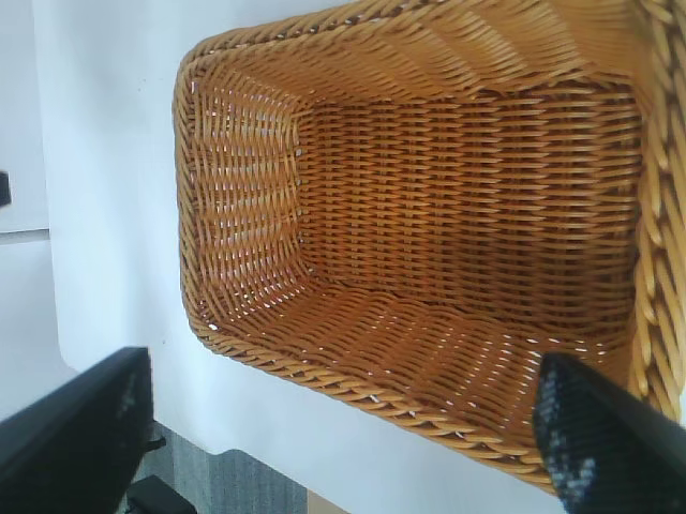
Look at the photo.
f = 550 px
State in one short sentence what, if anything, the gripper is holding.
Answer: The gripper doesn't appear to be holding anything.
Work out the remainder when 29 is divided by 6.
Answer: 5
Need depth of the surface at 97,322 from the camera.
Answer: 23.6 in
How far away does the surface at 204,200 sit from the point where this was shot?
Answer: 13.7 in
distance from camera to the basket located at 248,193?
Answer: 14.4 in
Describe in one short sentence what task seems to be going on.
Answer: The gripper is over an empty basket, perhaps to put something in it or after emptying it, but the exact task isn't clear.
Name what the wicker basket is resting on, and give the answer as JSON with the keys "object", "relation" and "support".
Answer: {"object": "wicker basket", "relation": "on", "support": "white surface"}
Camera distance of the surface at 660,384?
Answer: 7.0 in
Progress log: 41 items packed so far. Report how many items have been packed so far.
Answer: 41 items
